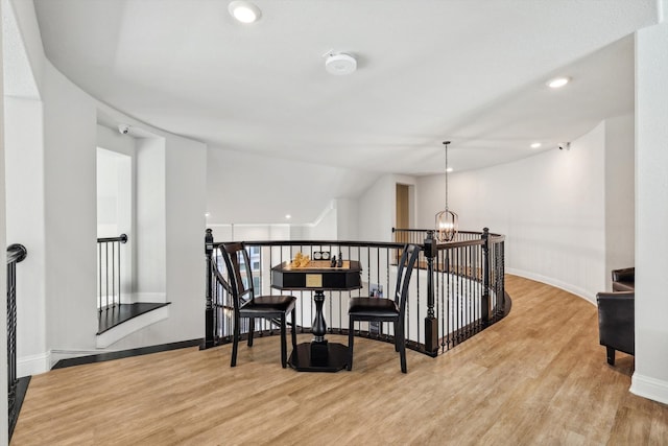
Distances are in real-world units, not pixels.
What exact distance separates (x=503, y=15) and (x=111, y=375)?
3970mm

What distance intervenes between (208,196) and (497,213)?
281 inches

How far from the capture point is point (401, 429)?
6.33 feet

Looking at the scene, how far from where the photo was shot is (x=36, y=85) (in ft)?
8.02

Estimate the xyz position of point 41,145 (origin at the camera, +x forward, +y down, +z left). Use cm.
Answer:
(269, -65, 247)

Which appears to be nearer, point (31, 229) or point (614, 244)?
point (31, 229)

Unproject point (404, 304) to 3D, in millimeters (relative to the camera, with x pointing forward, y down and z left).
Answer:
(2709, 691, -598)

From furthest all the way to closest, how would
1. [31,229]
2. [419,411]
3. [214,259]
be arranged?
[214,259] → [31,229] → [419,411]

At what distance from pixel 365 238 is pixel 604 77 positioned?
7.69 m

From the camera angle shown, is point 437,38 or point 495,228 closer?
point 437,38

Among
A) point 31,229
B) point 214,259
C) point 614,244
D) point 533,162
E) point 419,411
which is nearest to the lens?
point 419,411

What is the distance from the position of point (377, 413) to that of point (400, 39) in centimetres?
262

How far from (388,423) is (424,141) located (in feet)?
15.0

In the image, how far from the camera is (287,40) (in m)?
2.36

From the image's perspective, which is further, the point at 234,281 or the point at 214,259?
the point at 214,259

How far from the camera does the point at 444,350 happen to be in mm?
3115

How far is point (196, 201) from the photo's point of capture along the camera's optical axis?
5.10 metres

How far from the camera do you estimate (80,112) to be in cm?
323

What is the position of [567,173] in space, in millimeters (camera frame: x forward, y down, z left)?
(5949, -915, -4350)

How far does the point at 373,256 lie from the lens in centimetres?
988

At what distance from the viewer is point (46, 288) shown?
2.73m

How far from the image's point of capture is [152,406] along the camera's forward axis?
85.6 inches

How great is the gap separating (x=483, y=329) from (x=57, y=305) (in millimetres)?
4393
